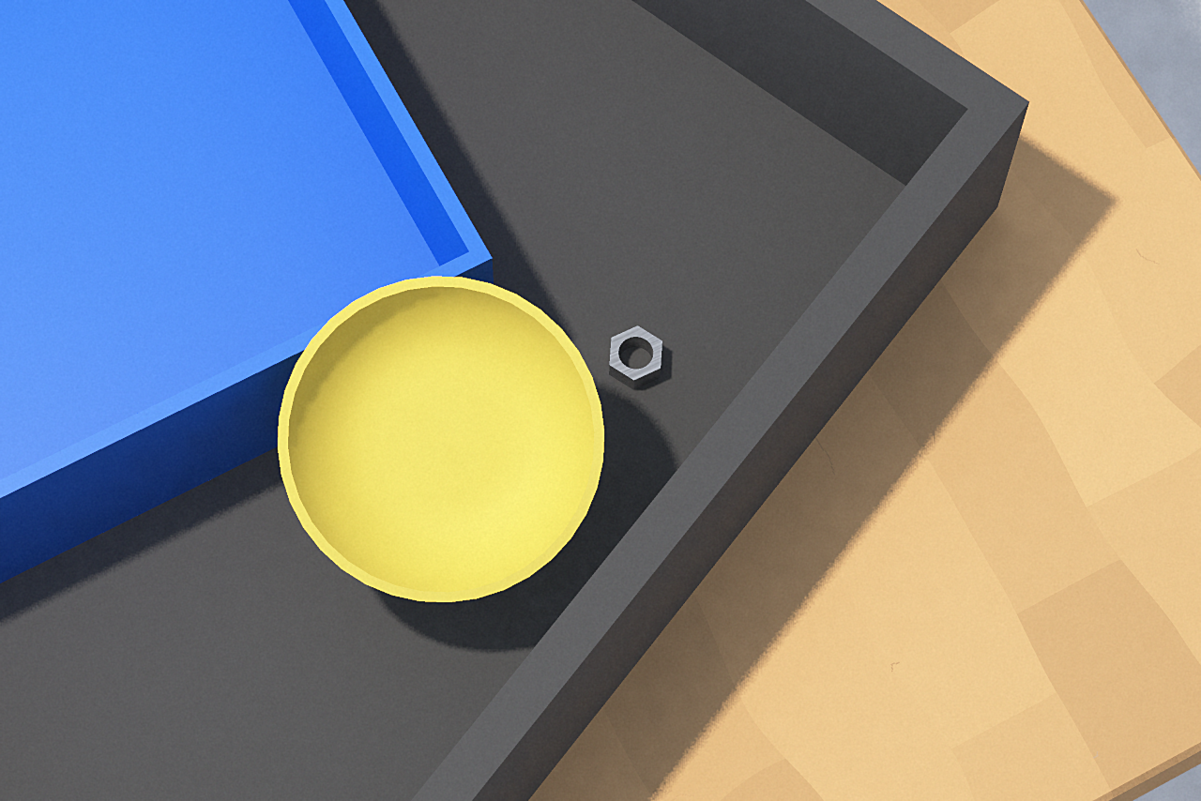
Question: Camera distance of the nut near x=630, y=341? (Unit: inches)
Answer: 38.3

Question: Quick one: depth of point x=959, y=11? (Unit: inches)
Answer: 40.3

Question: Is the camera more than 22 inches away from point x=771, y=300? (yes/no)
Answer: Yes.

Question: Need depth of the bowl near x=441, y=439 from the camera. (Unit: inches)
Answer: 36.3

